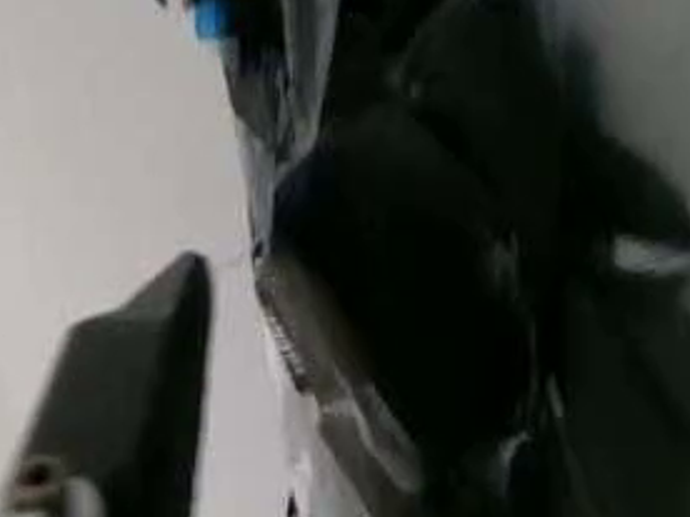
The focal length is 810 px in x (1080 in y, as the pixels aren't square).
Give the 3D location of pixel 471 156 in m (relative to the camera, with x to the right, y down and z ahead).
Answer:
(0.017, -0.011, 0.117)

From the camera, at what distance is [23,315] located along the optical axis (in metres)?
0.262

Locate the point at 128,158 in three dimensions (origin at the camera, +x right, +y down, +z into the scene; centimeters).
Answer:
(-5.6, -1.9, 20.8)

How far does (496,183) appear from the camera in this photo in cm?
11.7

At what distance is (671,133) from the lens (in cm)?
13.0

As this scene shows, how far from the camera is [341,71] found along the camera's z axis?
0.405 feet

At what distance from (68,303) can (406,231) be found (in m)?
0.158

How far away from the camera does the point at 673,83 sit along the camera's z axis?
0.418 feet

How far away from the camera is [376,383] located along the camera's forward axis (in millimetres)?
121

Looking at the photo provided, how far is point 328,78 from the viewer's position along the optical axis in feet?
0.407

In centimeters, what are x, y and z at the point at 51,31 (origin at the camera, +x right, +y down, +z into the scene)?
(-7.7, -4.4, 20.8)

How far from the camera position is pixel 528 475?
0.130 meters

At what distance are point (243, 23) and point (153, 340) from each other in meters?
0.043

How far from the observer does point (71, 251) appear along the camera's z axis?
23.5cm
